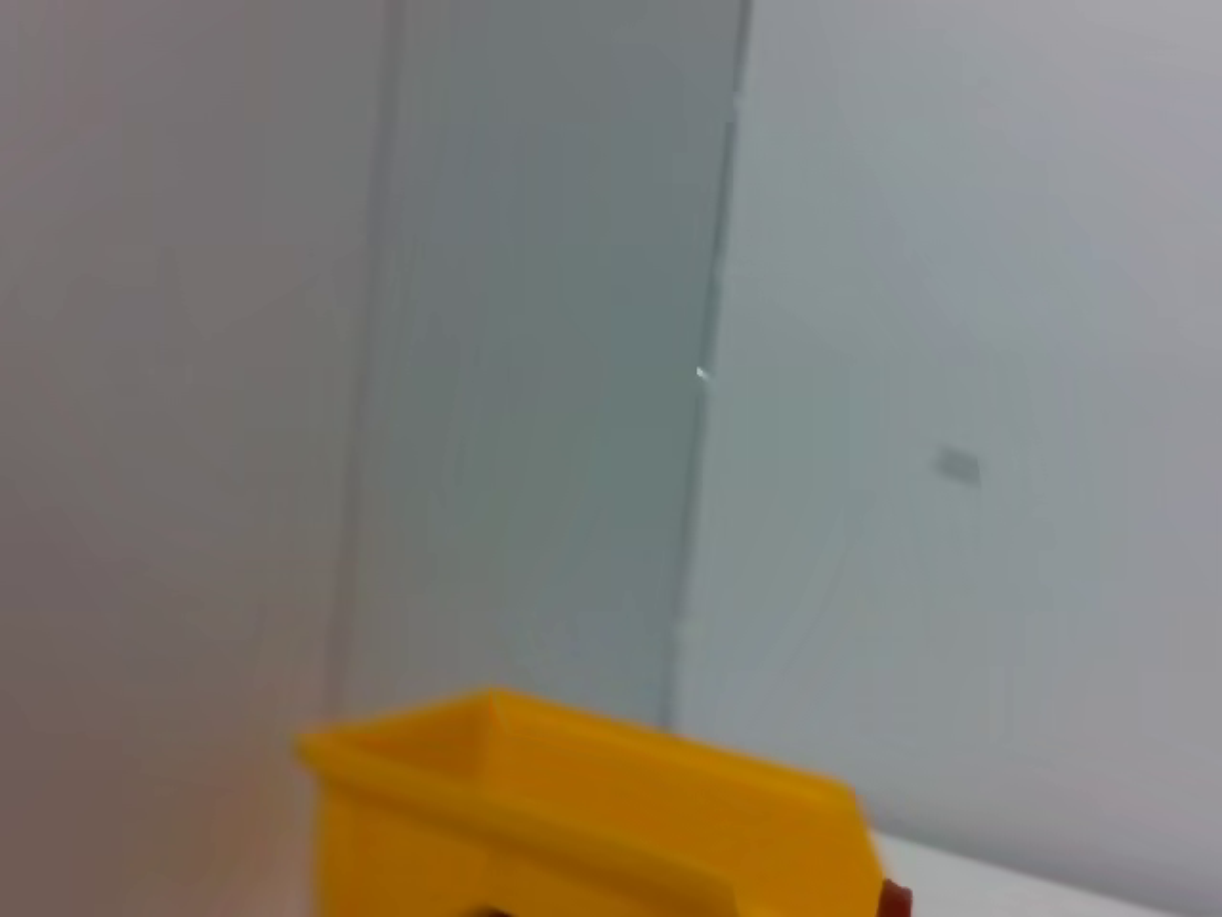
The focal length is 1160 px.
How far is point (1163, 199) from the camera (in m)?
0.79
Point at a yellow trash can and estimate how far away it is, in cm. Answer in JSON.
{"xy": [524, 839], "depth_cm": 40.9}
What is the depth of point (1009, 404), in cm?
82.2
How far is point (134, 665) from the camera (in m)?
0.46
